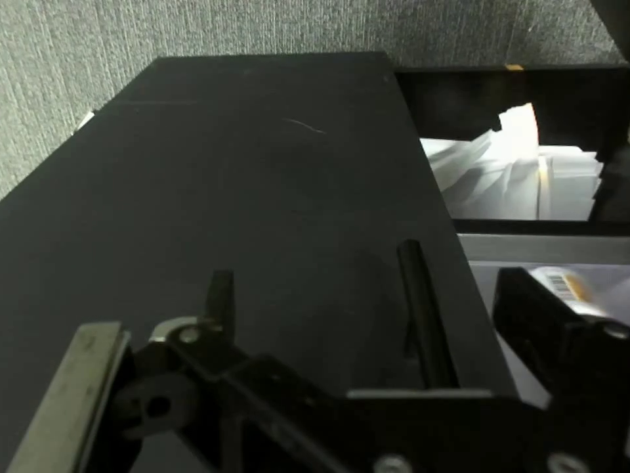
What's farther from the viewpoint: the point at (78, 286) or the dark bar handle at (426, 316)?
a. the point at (78, 286) b. the dark bar handle at (426, 316)
=> a. the point at (78, 286)
Any idea how far the point at (78, 286) is from the dark bar handle at (426, 316)?
a. 0.053 m b. 0.029 m c. 0.098 m d. 0.181 m
=> d. 0.181 m
Please report the distance between the lens and the point at (380, 292).
a. 0.241 m b. 0.136 m
=> a. 0.241 m
How far away from the viewer does the point at (184, 39) sit?
a. 0.757 m b. 0.446 m c. 0.263 m d. 1.284 m
=> a. 0.757 m
Guess how far the point at (174, 247) is from the lens.
a. 0.464 m b. 0.167 m c. 0.279 m
=> c. 0.279 m
Of the point at (231, 263) and the point at (221, 433), which is a longer way from the camera?
a. the point at (221, 433) b. the point at (231, 263)
=> b. the point at (231, 263)
Along the viewing direction, how far away is the point at (190, 401)?
a. 0.052 m b. 0.114 m
=> b. 0.114 m
